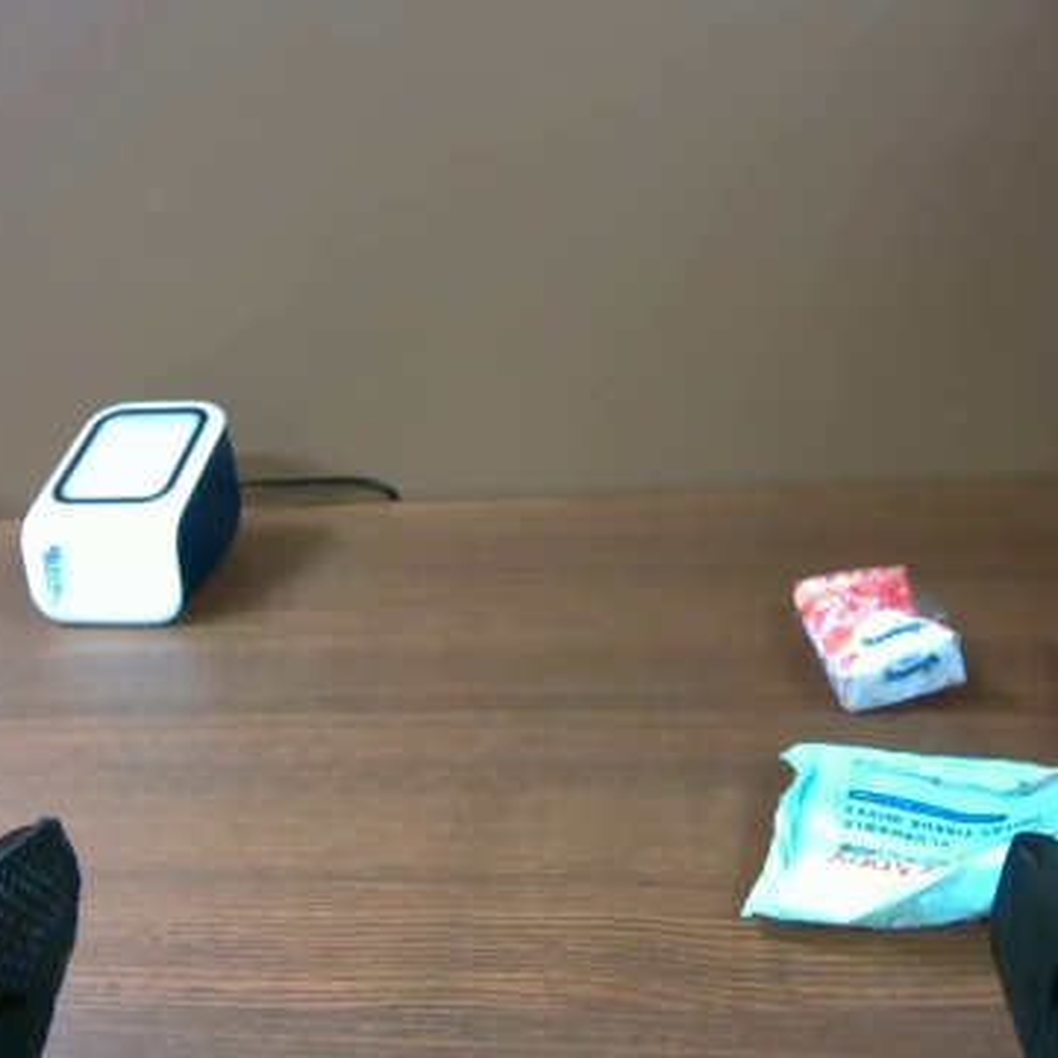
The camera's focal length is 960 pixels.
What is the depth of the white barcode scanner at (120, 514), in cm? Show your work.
Physical span ≈ 11.0 cm
Opposite edges: (30, 514), (239, 514)
Span in pixels = 239 - 30 = 209 px
Depth = focal length · physical span / span in pixels = 960 · 11.0 / 209 = 50.5 cm
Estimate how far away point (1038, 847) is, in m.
0.09
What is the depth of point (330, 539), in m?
0.59
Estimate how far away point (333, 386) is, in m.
0.61
